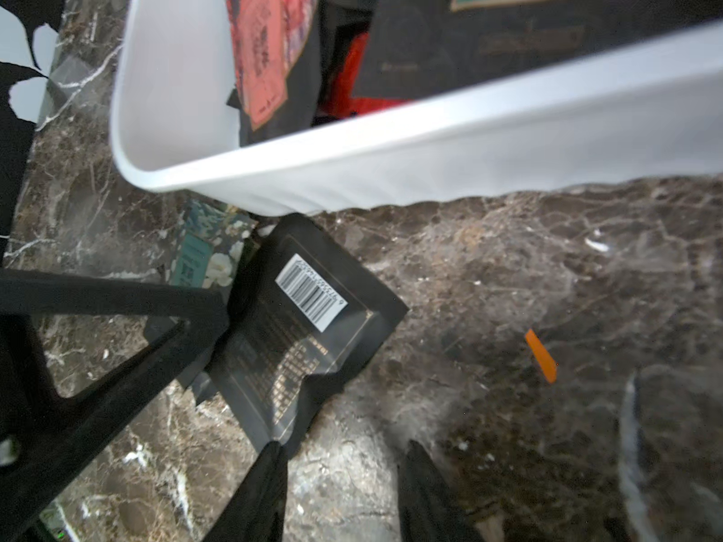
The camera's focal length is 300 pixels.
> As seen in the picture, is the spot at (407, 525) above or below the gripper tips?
Below
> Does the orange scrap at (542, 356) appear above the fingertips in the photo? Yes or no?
Yes
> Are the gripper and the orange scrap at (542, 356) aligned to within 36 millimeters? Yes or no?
No
